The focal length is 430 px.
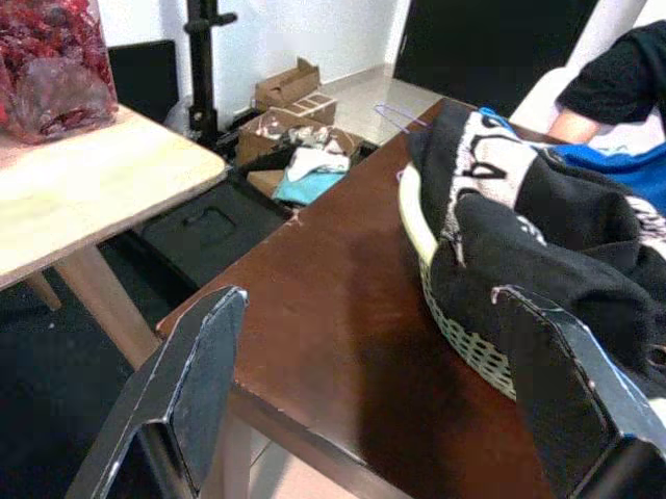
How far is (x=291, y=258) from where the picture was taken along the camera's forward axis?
14.83 inches

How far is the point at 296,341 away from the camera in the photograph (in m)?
0.31

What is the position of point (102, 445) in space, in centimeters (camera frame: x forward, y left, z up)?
(6.1, 3.4, -2.8)

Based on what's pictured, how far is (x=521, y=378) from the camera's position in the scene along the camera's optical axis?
95mm

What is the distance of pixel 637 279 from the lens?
0.25 metres

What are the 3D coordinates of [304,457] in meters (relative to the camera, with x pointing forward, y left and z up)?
(0.296, 0.023, -0.146)

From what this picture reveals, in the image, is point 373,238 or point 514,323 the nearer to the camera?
point 514,323

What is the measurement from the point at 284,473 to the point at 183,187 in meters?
0.71

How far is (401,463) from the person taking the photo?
25.5 cm

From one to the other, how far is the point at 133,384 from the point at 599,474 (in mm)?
76

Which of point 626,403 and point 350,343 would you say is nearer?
point 626,403

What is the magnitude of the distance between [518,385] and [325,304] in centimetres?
24.9

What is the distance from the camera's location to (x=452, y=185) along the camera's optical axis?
316 millimetres

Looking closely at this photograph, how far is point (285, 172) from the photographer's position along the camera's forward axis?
1421mm

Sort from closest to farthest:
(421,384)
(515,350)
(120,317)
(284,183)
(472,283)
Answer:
(515,350) → (472,283) → (421,384) → (120,317) → (284,183)

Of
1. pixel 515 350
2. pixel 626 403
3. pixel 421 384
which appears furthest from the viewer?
pixel 421 384

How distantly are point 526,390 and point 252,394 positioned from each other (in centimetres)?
21.4

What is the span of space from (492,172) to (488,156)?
13 mm

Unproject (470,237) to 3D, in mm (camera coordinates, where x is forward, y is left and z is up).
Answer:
(212, -67, 5)

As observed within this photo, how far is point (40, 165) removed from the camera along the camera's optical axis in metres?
0.41

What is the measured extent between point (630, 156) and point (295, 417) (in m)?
0.33

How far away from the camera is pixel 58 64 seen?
410 millimetres

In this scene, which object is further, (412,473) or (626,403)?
(412,473)
